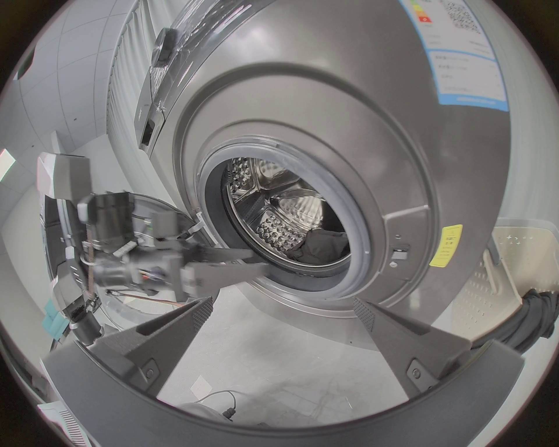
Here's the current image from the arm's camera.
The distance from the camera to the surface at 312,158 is 130 mm.
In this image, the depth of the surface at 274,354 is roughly 454 mm.
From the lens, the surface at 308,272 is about 352 mm away.
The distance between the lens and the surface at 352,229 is 150 mm.
